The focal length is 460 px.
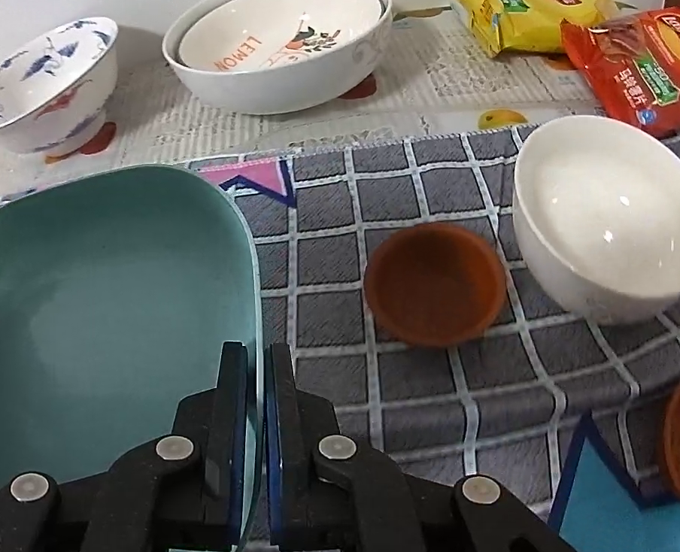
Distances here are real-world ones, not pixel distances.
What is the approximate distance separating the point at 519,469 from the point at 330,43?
0.37 meters

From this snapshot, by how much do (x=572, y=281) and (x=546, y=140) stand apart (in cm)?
9.1

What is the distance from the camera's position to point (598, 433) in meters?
0.20

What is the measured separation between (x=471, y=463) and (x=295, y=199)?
19.4 cm

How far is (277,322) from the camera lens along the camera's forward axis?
0.26 meters

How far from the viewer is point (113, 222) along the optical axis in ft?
0.50

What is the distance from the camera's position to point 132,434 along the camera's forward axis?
130mm

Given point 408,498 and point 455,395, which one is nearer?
point 408,498

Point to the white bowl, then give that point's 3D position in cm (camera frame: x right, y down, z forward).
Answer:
(614, 223), at (16.9, -2.7, 24.4)

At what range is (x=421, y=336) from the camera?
225 mm

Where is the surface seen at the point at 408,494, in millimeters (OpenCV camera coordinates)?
(12, 35, 69)

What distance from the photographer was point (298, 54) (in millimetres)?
384

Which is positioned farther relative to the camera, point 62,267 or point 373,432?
point 373,432

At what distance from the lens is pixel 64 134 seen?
33.9 cm

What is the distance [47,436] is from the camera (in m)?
0.13

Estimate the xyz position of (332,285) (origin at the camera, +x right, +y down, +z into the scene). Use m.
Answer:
(-0.004, 0.005, 0.266)

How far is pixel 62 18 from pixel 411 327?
1.556 ft

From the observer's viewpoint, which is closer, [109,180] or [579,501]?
[109,180]
